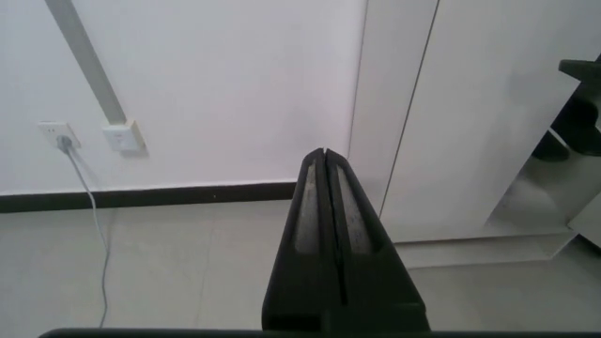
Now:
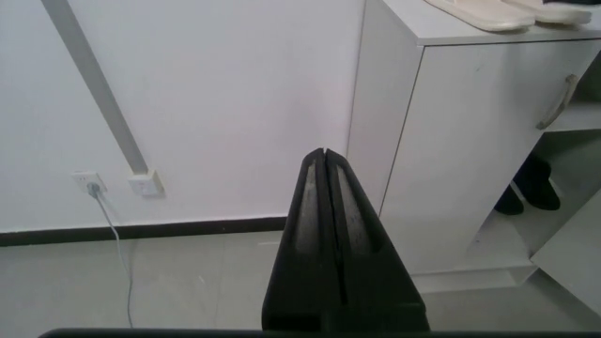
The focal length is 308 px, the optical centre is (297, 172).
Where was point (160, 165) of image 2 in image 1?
[139, 116]
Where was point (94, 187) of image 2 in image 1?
[65, 140]
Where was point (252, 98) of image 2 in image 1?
[244, 25]
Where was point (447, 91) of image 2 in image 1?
out of view
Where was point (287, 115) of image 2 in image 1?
[286, 50]
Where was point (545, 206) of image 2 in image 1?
[592, 152]
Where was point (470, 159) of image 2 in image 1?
[515, 64]
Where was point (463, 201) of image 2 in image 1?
[501, 132]
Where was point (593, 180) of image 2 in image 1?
out of view
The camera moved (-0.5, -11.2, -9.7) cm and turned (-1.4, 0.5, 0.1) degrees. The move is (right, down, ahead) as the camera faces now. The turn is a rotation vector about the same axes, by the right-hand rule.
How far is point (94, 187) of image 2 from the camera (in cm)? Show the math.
In image 1: (65, 140)
Lens distortion: small
Without the rotation = (65, 140) rotated by (1.4, -0.5, -0.1) degrees = (60, 133)
Disparity in y = 133 - 187 = -54 px
Pixels from centre = 133 - 172 = -39 px
Depth = (focal length * move down - pixels from centre * move ahead) / disparity = (308 * (-11.2) - (-39) * (-9.7)) / (-54) = (-3449.6 - 378.3) / (-54) = -3827.9 / (-54) = 70.9 cm
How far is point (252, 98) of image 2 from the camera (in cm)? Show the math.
In image 1: (244, 25)
Lens distortion: small
Without the rotation = (244, 25) rotated by (1.4, -0.5, -0.1) degrees = (240, 16)
Disparity in y = 16 - 98 = -82 px
Pixels from centre = 16 - 172 = -156 px
Depth = (focal length * move down - pixels from centre * move ahead) / disparity = (308 * (-11.2) - (-156) * (-9.7)) / (-82) = (-3449.6 - 1513.2) / (-82) = -4962.8 / (-82) = 60.5 cm
